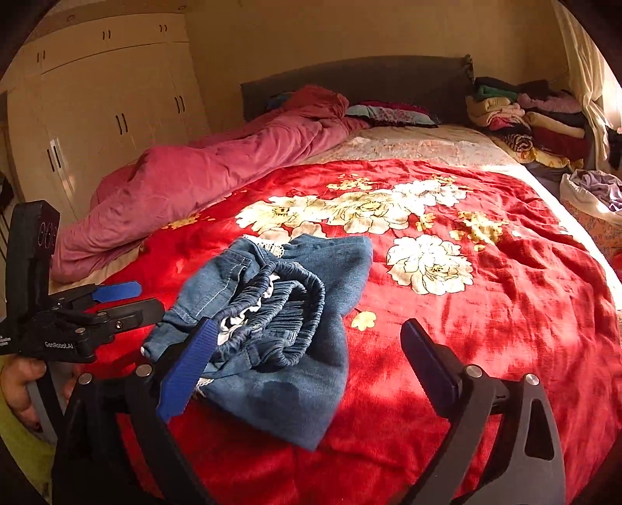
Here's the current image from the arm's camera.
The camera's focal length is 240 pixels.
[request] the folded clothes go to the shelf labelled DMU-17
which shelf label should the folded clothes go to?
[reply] they should go to the shelf labelled DMU-17.
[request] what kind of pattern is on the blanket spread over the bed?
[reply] large flowers
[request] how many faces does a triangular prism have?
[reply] a triangular prism has five faces.
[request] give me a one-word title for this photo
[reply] laundry
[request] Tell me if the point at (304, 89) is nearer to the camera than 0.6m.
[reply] no
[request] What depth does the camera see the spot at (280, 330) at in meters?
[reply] 0.191m
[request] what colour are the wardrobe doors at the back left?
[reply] cream or off-white
